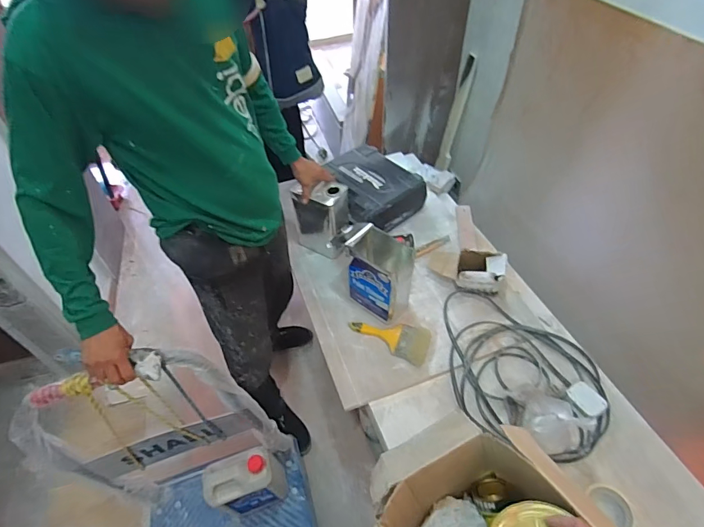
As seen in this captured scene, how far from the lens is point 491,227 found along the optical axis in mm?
1619

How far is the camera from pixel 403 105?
1.669 meters

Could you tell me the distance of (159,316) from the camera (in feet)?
6.310

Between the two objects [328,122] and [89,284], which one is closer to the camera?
[89,284]

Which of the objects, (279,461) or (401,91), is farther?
(401,91)

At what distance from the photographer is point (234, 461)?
3.705ft

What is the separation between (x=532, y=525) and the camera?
0.626 meters

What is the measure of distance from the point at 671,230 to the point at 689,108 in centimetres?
29.5

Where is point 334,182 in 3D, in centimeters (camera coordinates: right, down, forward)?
(-5.5, -25.2, 125.5)

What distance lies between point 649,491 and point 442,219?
0.891 m

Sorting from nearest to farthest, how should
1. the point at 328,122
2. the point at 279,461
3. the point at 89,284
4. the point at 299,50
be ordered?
the point at 89,284, the point at 279,461, the point at 299,50, the point at 328,122

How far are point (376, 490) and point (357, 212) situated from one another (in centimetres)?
81.1

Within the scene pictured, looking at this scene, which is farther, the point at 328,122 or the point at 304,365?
the point at 328,122

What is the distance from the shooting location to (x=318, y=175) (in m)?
1.204

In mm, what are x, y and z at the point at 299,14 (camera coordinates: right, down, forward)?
(-184, -865, 1389)

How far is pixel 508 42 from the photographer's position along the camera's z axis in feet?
4.203

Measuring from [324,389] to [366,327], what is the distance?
1.726ft

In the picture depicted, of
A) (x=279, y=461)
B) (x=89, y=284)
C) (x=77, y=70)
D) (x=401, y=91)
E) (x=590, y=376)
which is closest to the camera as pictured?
(x=77, y=70)

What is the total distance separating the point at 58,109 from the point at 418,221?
3.626ft

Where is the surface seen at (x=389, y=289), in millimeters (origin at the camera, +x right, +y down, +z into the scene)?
(97, 65, 1111)

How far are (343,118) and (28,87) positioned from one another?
1.590 metres

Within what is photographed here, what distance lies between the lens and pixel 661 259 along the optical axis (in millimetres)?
1071

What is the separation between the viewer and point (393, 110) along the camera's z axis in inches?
66.36
